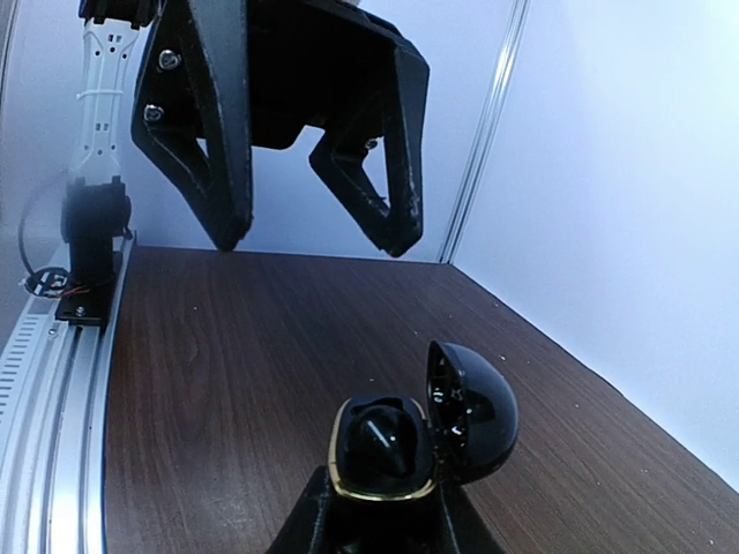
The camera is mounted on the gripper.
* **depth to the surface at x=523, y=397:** 19.1 inches
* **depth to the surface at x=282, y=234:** 29.9 inches
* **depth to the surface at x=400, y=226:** 4.8 inches
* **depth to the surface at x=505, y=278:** 32.7 inches
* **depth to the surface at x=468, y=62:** 30.9 inches
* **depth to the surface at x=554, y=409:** 18.6 inches
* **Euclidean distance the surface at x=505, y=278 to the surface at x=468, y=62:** 19.6 inches
